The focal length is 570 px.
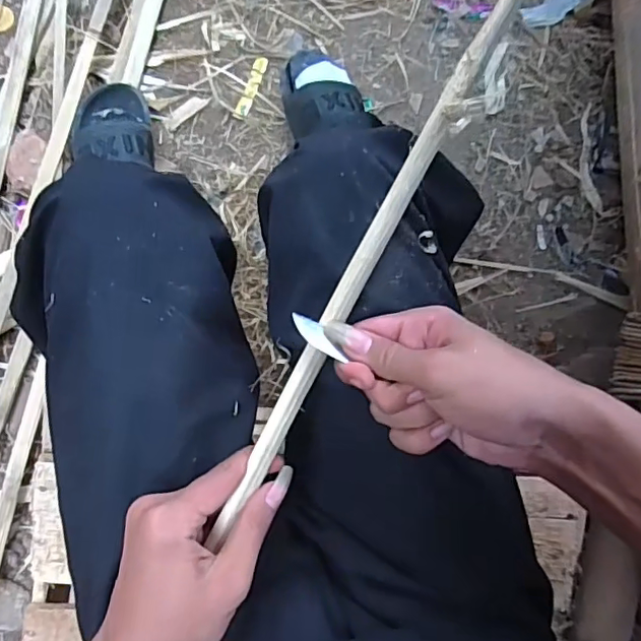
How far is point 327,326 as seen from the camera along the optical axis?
0.320m

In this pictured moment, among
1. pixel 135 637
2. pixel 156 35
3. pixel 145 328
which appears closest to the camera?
pixel 135 637

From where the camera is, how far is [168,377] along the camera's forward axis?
33.2cm

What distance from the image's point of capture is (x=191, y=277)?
0.340 m

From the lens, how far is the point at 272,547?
1.266 feet

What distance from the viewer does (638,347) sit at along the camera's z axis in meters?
0.615

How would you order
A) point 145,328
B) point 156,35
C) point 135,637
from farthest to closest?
point 156,35 → point 145,328 → point 135,637

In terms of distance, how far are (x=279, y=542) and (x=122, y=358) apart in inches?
6.84

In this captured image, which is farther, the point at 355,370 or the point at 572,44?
the point at 572,44

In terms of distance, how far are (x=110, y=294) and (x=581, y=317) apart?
71.8 cm

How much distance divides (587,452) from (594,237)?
65.0 centimetres

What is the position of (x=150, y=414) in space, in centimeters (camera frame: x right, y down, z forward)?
(-10.1, 5.6, 32.7)

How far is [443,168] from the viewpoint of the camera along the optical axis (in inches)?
16.95

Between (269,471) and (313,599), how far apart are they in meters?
0.089

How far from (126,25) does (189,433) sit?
682mm

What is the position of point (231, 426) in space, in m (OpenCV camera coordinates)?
(-0.060, 0.070, 0.368)

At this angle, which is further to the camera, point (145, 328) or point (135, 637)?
point (145, 328)

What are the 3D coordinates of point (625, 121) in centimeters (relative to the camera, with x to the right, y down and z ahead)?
(30.7, -20.0, 62.4)

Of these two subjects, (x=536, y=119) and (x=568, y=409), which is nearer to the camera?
(x=568, y=409)

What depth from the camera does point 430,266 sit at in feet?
1.206

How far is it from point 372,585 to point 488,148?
68.1 centimetres

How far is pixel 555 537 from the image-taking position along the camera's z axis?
0.509 metres

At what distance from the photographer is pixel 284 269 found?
38.1 cm
